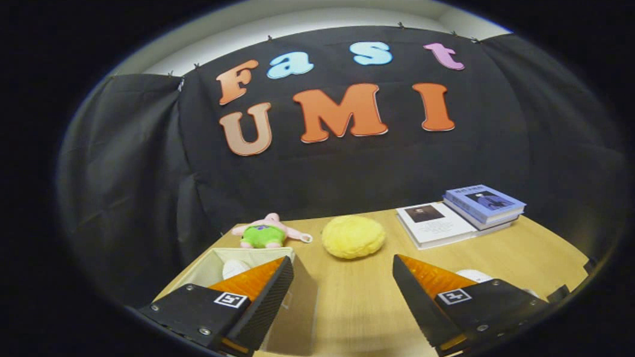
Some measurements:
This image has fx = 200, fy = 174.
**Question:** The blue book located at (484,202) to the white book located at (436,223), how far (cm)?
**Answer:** 17.1 centimetres

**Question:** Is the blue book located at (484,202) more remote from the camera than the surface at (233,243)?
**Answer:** nope

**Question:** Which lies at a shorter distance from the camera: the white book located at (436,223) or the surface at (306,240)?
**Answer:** the white book located at (436,223)

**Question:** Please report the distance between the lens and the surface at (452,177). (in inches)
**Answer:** 29.1 inches

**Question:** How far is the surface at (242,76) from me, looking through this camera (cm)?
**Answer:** 77.8 centimetres

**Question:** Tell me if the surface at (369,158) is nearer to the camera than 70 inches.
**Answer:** yep

